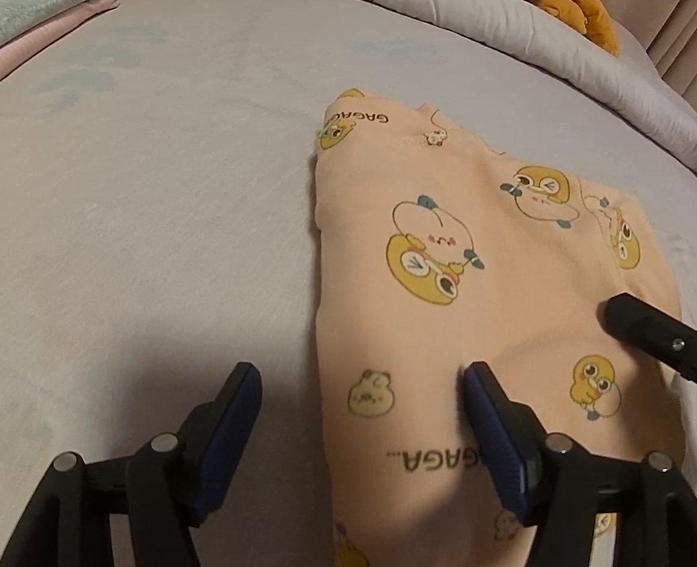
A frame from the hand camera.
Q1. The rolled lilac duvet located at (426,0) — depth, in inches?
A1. 13.3 inches.

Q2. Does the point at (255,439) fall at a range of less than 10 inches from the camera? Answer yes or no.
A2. Yes.

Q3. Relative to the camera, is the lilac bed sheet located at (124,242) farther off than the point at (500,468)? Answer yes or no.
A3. Yes.

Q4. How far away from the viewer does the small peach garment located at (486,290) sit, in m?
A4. 0.122 metres.

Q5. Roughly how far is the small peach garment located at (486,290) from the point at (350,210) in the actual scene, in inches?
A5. 2.2 inches.

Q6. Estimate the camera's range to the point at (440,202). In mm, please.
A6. 137 millimetres.

